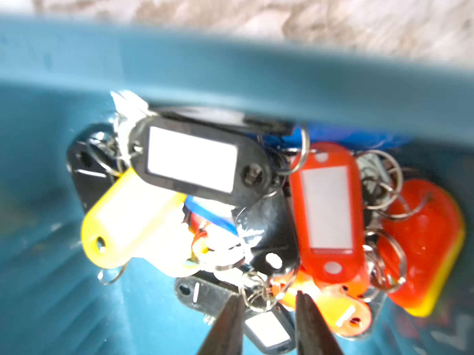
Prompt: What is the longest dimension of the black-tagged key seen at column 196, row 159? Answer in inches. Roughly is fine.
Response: Looks like 2 inches.

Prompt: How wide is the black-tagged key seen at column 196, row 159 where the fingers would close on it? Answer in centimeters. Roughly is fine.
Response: The black-tagged key seen at column 196, row 159: about 2 centimeters.

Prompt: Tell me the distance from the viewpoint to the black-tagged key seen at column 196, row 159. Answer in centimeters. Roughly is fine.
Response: Somewhere near 7 centimeters.

